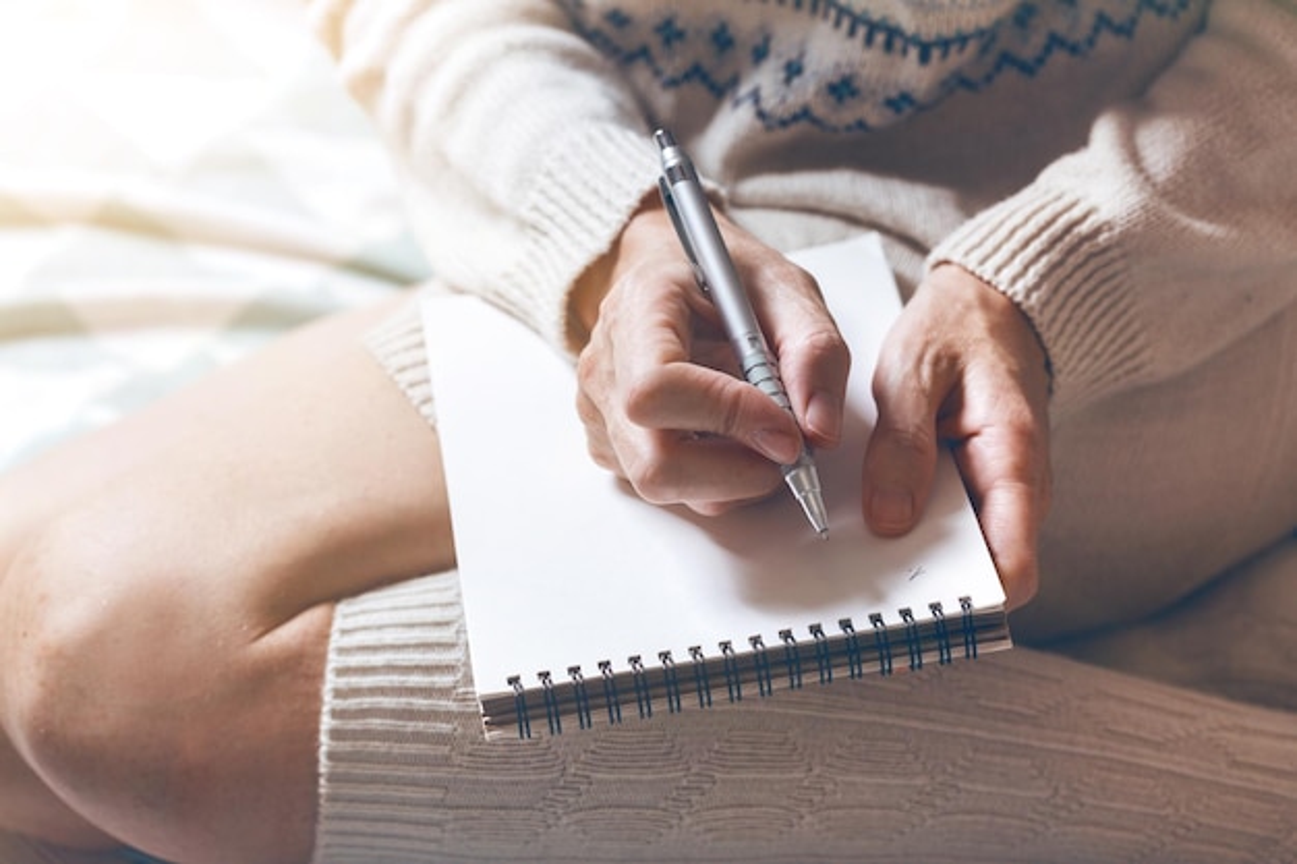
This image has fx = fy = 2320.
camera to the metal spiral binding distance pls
65.6cm
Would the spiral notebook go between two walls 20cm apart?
Yes
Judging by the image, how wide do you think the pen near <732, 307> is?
0.9cm
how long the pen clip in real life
3.9cm
